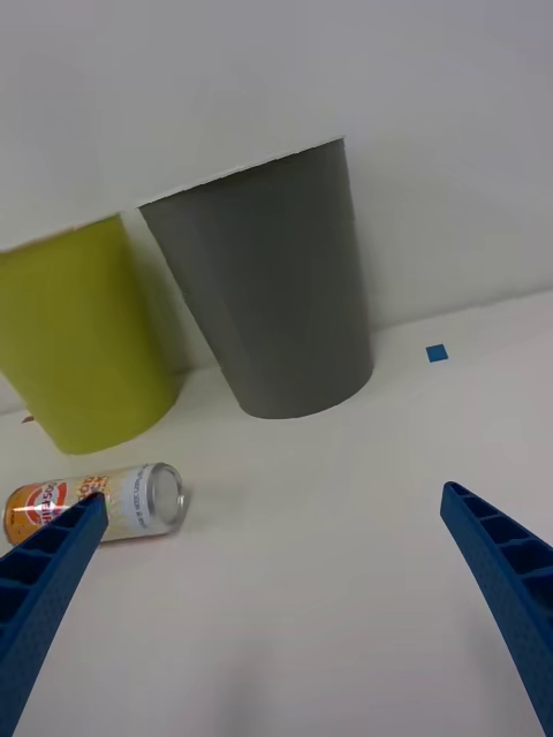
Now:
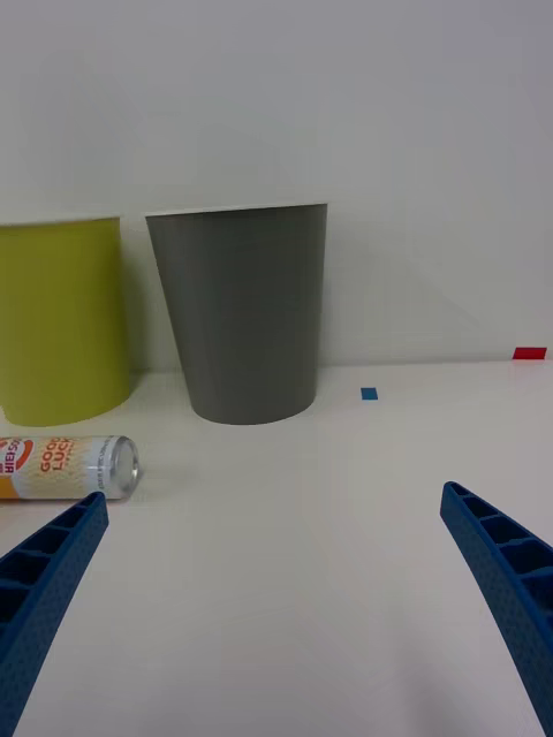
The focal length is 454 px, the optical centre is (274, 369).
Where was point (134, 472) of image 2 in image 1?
[180, 500]
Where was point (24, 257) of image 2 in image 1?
[23, 283]
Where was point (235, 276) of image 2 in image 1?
[249, 254]
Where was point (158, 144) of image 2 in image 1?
[142, 120]
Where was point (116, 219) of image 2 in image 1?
[116, 217]
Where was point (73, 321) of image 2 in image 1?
[93, 339]
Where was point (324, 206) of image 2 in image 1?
[338, 143]
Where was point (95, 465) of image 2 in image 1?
[131, 504]
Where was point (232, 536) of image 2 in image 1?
[294, 566]
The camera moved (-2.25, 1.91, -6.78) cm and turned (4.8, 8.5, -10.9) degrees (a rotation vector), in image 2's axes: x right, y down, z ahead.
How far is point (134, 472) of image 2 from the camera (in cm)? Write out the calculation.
Match in image 1: (180, 500)
Lens distortion: small
Without the rotation = (180, 500) rotated by (-4.8, -8.5, 10.9) degrees = (74, 521)
Disparity in x = 74 − 134 = -60 px
Pixels from centre = 74 − 274 = -200 px
Depth = (focal length × move right − pixels from centre × move ahead) ÷ disparity = (454 × (-2.25) − (-200) × (-6.78)) ÷ (-60) = (-1021.5 − 1356) ÷ (-60) = -2377.5 ÷ (-60) = 39.6 cm
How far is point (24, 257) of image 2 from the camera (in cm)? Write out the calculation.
Match in image 1: (23, 283)
Lens distortion: small
Without the rotation = (23, 283) rotated by (-4.8, -8.5, 10.9) degrees = (-48, 259)
Disparity in x = -48 − 24 = -72 px
Pixels from centre = -48 − 274 = -322 px
Depth = (focal length × move right − pixels from centre × move ahead) ÷ disparity = (454 × (-2.25) − (-322) × (-6.78)) ÷ (-72) = (-1021.5 − 2183.16) ÷ (-72) = -3204.66 ÷ (-72) = 44.5 cm
